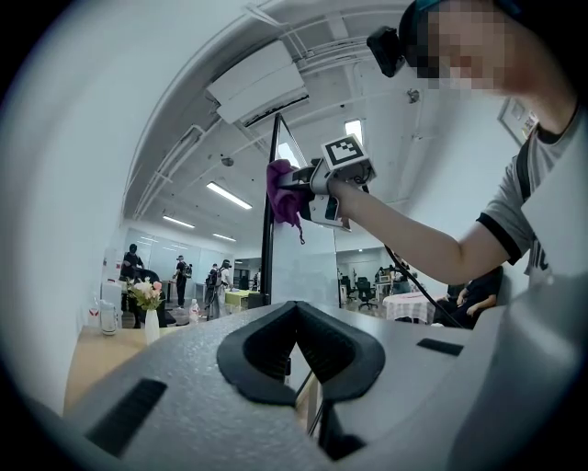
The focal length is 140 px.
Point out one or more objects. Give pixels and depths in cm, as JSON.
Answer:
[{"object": "black bar", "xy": [270, 235], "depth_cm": 26.6}]

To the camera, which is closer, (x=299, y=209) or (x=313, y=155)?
(x=299, y=209)

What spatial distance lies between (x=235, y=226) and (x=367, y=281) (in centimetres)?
564.8

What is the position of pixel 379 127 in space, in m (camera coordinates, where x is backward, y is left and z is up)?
(-1.693, -1.391, 1.708)

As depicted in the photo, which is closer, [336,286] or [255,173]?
[336,286]

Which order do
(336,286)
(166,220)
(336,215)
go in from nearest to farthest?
1. (336,215)
2. (336,286)
3. (166,220)

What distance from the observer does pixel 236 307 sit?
2998 mm

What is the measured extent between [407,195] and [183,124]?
5232 millimetres

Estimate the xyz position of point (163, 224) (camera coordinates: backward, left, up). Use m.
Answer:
(-3.987, 4.672, 0.363)

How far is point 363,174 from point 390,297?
8.414 feet

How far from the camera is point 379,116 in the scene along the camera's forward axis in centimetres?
151.6

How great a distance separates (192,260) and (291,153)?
5787mm

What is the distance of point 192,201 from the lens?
12.984 feet

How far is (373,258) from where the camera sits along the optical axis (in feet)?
16.117

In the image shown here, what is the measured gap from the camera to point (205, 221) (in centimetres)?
519.4

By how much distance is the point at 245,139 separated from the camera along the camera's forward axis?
2.169 metres

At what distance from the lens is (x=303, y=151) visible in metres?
2.429

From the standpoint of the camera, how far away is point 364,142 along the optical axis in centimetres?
202.5
